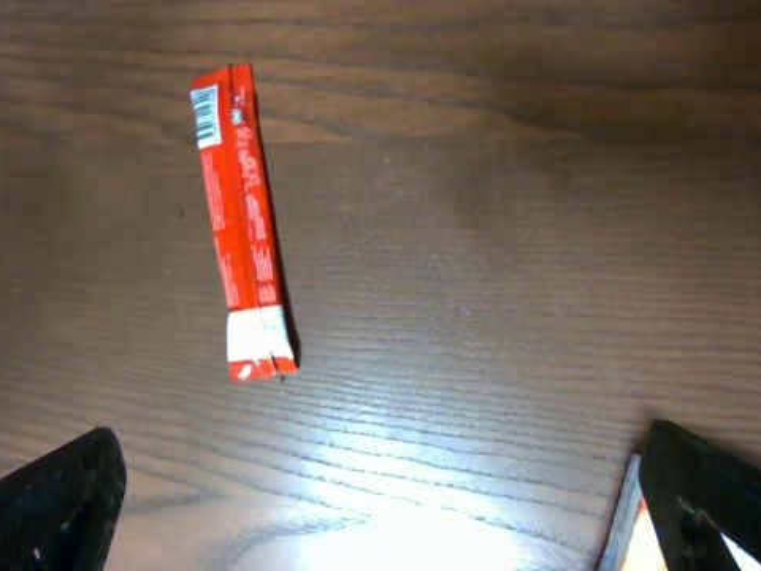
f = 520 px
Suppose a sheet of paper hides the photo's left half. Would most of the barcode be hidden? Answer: yes
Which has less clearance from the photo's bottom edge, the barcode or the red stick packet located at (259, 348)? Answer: the red stick packet
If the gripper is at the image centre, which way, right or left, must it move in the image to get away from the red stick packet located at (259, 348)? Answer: right
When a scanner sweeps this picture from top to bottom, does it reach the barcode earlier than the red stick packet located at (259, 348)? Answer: yes
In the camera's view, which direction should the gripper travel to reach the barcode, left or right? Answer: left
